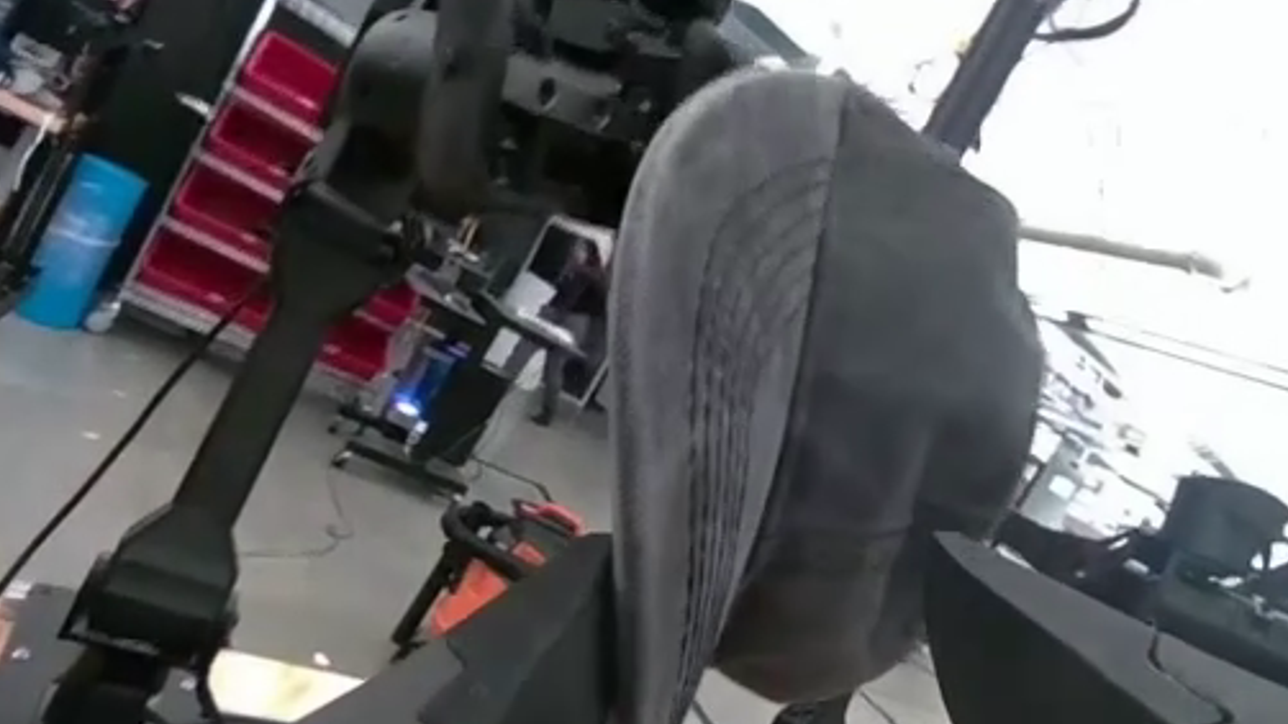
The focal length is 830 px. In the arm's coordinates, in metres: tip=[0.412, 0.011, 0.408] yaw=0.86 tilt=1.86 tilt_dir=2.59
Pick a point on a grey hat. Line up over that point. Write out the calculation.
Grey hat: pixel (822, 401)
Where the gripper would land: (770, 588)
Gap right in the picture ~ -0.005 m (as if seen from straight overhead; perspective puts the point's pixel right of the landing spot)
Gap up in the picture ~ 0.004 m
Picture right, in the arm's axes = (cos(yaw), sin(yaw)) = (cos(0.86), sin(0.86)) = (0.652, 0.758)
Picture up, in the arm's axes = (-sin(yaw), cos(yaw)) = (-0.758, 0.652)
Move = gap right * picture right + gap up * picture up = -0.005 * (0.652, 0.758) + 0.004 * (-0.758, 0.652) = (-0.006, -0.001) m
New position = tip + move = (0.412, 0.011) + (-0.006, -0.001) = (0.406, 0.010) m
Distance to move = sqrt((-0.006)**2 + (-0.001)**2) = 0.006 m
Already lined up (within 0.02 m)? 0.006 < 0.02, so yes
